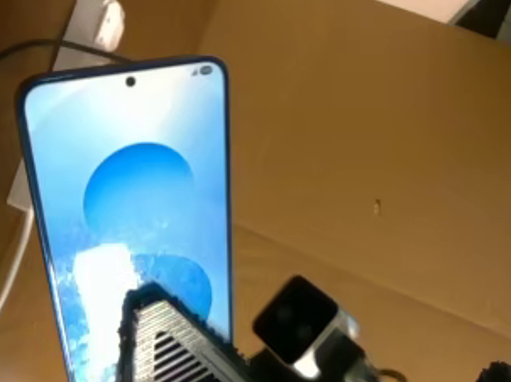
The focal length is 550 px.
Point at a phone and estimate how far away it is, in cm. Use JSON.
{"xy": [120, 122], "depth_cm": 18.9}
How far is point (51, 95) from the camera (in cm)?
17.5
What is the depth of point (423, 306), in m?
0.830
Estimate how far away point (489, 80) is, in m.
0.812
